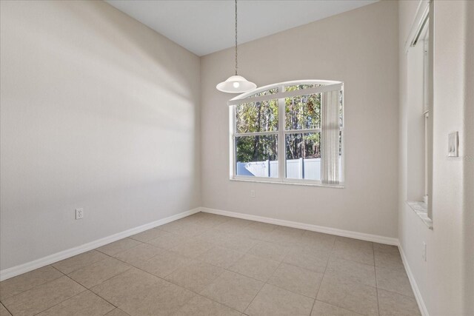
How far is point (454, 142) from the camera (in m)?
1.08
